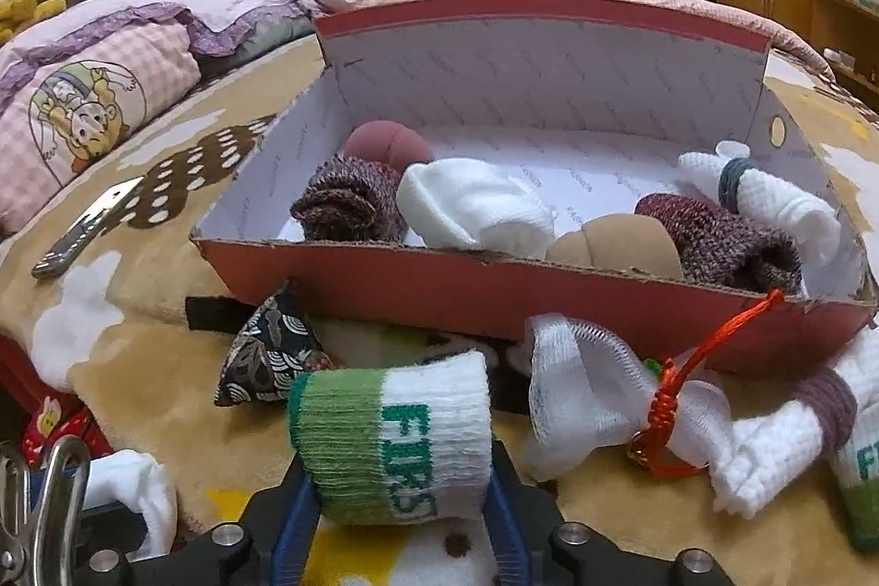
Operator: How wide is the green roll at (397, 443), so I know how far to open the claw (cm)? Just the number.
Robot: 4.8
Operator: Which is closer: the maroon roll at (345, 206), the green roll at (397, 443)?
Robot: green roll
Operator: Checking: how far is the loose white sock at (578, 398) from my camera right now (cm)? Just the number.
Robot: 11.0
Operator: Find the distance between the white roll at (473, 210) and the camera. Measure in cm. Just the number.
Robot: 11.7
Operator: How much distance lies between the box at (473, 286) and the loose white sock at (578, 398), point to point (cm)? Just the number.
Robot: 4.8
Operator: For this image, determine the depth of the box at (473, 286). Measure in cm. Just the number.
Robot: 13.3
